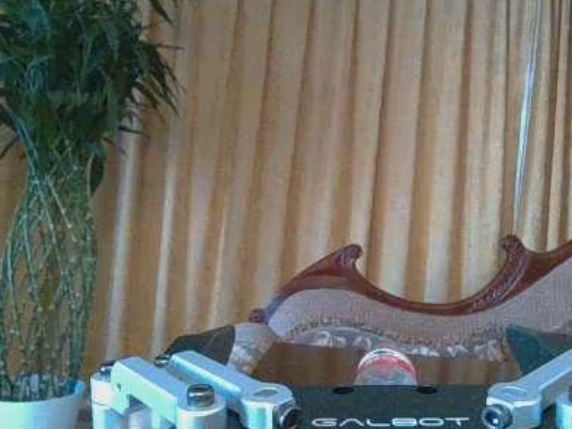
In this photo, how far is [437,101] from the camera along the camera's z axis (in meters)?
2.490

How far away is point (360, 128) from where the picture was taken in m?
2.527

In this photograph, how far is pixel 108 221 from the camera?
8.692ft

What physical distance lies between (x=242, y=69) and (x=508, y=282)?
1472 mm

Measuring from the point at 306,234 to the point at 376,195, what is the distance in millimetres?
357

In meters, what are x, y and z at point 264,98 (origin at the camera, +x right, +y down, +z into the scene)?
(-0.092, -0.524, 2.585)

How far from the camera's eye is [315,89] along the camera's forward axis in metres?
2.558

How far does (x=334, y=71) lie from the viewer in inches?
100.28

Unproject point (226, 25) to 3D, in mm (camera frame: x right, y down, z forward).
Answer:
(-264, -855, 2603)

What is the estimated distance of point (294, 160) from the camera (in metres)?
2.569

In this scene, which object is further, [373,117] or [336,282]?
[373,117]

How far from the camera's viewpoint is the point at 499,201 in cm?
242.7

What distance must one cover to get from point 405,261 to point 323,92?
836 mm

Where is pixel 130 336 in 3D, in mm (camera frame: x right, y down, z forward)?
(-685, 543, 2638)

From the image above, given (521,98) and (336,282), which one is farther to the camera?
(521,98)

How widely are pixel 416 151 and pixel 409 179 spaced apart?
128mm

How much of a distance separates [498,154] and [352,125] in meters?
0.654

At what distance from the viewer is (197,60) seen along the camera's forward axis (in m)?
2.618

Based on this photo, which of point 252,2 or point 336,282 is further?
point 252,2

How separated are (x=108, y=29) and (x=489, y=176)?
1.618m

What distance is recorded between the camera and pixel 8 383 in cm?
197.7
